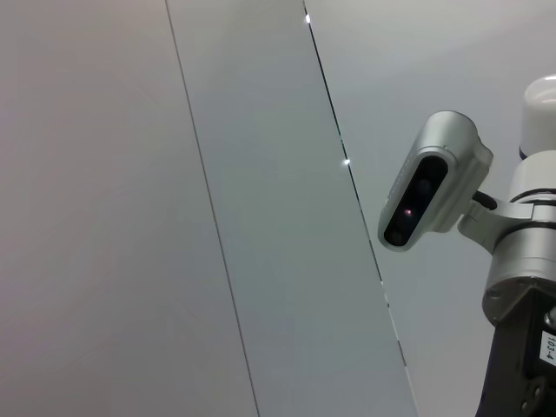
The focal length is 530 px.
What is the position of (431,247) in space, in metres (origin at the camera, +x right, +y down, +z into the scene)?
(0.260, 0.059, 0.868)

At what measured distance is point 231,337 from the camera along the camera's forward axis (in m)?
0.61

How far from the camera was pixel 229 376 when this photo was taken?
1.944 ft

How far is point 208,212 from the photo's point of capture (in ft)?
2.12

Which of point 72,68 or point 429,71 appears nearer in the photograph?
point 72,68

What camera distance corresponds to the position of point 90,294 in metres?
0.49

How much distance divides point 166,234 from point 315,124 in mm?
399

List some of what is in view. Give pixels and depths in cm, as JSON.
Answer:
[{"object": "pale panelled wall", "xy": [221, 217], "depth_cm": 66.1}]

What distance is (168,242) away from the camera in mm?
583

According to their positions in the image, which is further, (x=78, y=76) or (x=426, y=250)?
(x=426, y=250)

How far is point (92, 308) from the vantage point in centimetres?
48.8

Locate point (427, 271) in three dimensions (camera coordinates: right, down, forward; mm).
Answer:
(256, 100, 874)

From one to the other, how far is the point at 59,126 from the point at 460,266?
626mm

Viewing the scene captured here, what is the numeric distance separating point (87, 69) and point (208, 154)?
0.18 m

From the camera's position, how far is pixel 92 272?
19.68 inches

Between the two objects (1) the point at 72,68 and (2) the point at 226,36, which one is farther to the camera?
(2) the point at 226,36

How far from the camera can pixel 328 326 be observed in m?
0.77

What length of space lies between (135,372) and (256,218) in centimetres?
27.6
